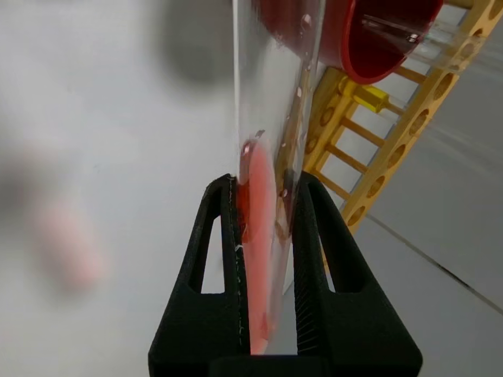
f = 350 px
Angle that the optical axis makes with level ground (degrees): 30
